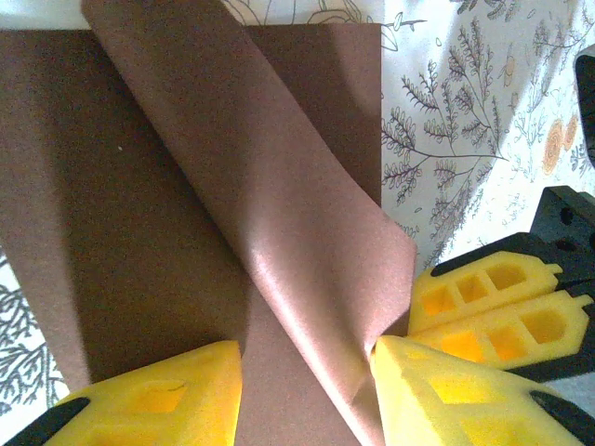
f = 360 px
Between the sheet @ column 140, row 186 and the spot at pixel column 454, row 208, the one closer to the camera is the sheet @ column 140, row 186.
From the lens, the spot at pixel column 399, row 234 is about 10.5 cm away.
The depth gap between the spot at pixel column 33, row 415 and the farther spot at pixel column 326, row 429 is 6.5 cm.
